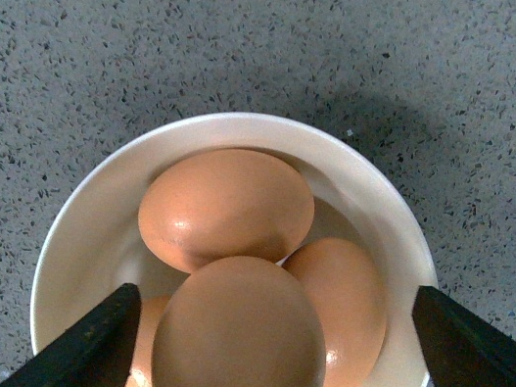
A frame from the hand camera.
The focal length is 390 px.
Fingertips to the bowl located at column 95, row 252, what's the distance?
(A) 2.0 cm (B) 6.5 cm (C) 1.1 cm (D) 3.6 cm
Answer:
(B)
